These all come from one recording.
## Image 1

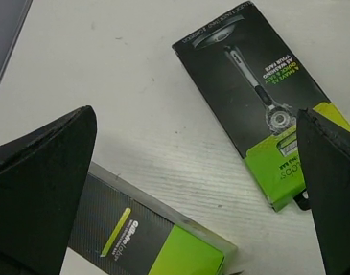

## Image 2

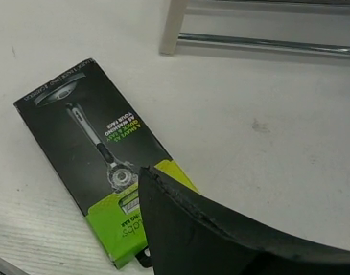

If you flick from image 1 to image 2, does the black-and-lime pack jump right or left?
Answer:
Left.
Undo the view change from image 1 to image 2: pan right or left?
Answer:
Left.
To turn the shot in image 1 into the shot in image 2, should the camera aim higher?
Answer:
Yes.
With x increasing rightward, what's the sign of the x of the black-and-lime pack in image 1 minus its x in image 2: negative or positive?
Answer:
Positive.
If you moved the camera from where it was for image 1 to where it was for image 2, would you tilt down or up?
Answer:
Up.
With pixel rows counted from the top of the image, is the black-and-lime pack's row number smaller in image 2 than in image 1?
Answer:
No.
